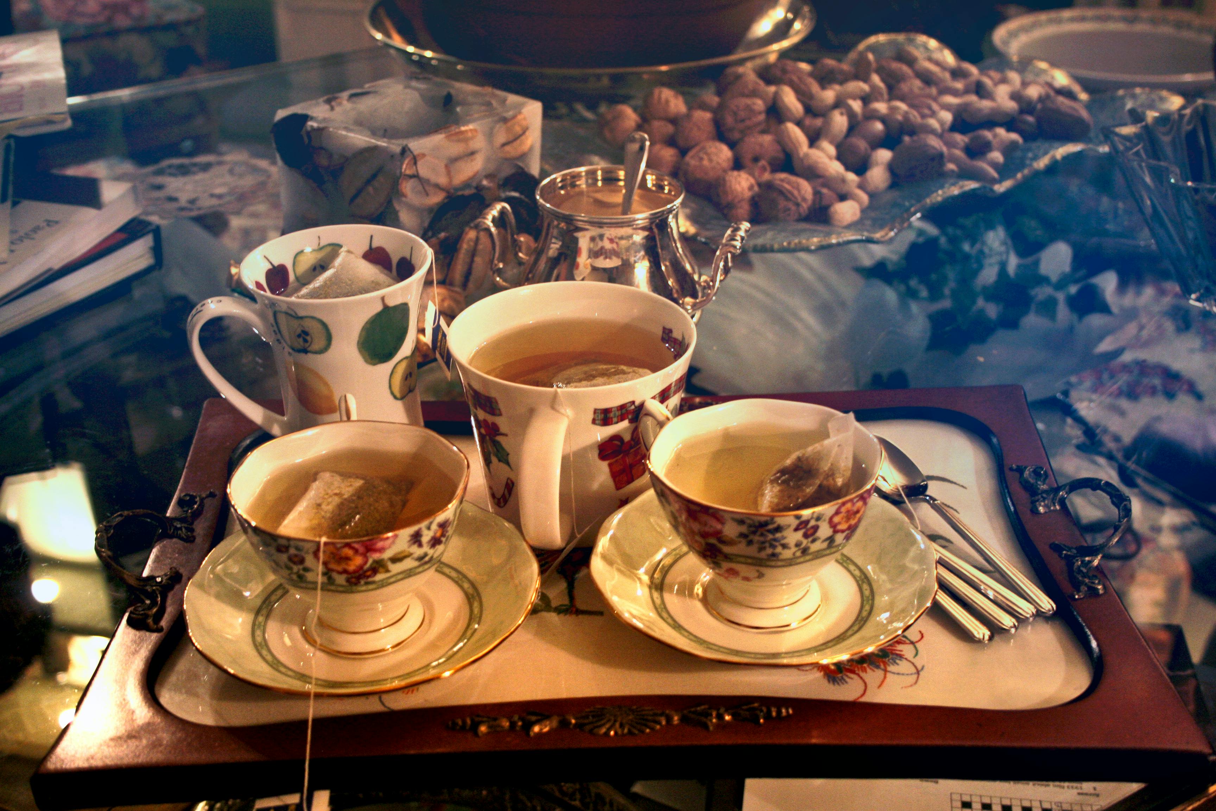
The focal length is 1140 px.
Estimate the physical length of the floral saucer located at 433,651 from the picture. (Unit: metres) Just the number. 0.134
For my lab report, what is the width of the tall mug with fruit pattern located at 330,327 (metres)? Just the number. 0.111
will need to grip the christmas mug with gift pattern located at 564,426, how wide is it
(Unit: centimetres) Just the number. 8.9
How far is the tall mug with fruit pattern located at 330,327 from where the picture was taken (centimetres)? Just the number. 48.2
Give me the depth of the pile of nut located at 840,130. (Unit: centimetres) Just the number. 72.7
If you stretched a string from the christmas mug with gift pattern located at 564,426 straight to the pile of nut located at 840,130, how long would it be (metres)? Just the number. 0.376
